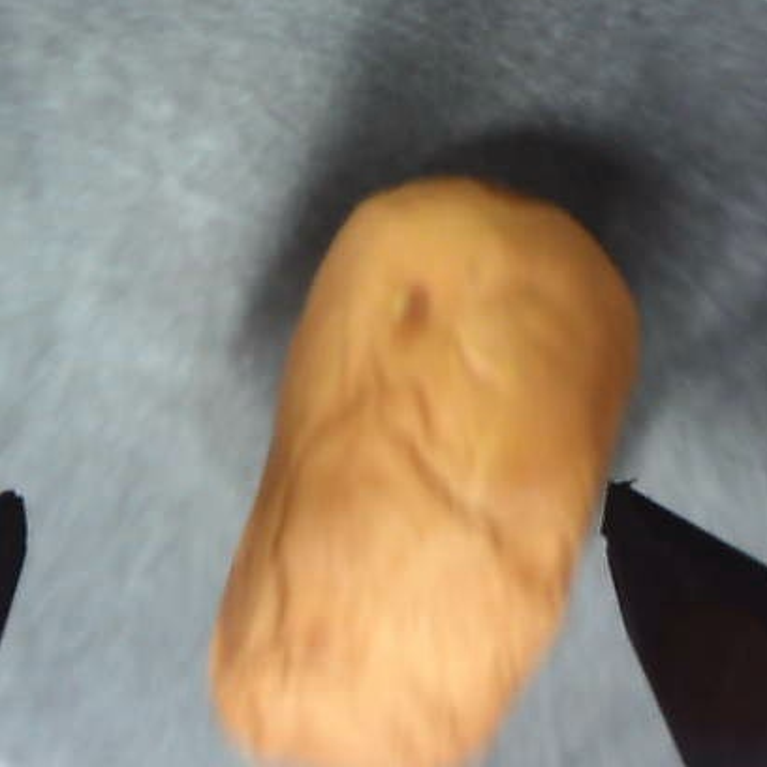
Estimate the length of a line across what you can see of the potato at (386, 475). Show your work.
Real size ≈ 4.3 cm
Endpoints: (271, 444), (587, 529)
Apparent size = √((587 − 271)² + (529 − 444)²) = 327 px
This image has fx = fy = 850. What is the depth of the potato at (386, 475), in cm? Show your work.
Distance from the camera = focal length × real size ÷ apparent size = 850 × 4.3 ÷ 327 = 11.2 cm
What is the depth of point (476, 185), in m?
0.120
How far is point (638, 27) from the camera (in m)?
0.132
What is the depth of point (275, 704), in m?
0.121
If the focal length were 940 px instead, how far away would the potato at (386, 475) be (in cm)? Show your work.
Distance from the camera = focal length × real size ÷ apparent size = 940 × 4.3 ÷ 327 = 12.4 cm
